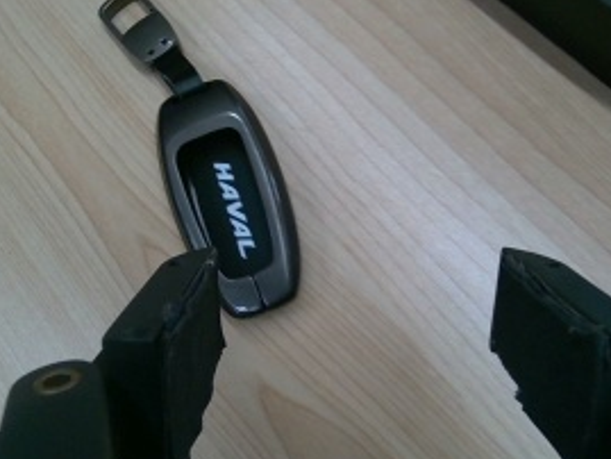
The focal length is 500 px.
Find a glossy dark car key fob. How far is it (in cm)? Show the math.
Pixel: (221, 167)
Opposite edges: (162, 161), (260, 125)
Span in the image = sqrt((260 - 162)**2 + (161 - 125)**2) = 104 px
Physical span ~ 3.8 cm
Depth = focal length * physical span / span in the image = 500 * 3.8 / 104 = 18.3 cm
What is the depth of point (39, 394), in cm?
6.4
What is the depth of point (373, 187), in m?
0.184
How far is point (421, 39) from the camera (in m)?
0.193
